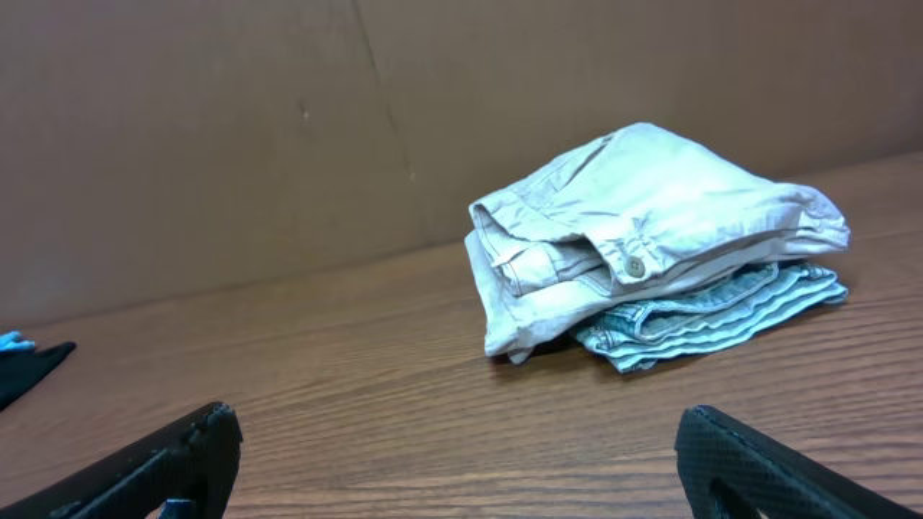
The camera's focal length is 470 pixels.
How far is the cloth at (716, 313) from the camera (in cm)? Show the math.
Actual span ≈ 19.6 cm
Edge pixels: (592, 351), (836, 277)
Span in pixels = sqrt((836 - 592)^2 + (351 - 277)^2) = 255 px
Depth = focal length * actual span / span in pixels = 470 * 19.6 / 255 = 36.1 cm
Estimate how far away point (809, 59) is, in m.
0.508
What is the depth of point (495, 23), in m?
0.501
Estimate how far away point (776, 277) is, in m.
0.355
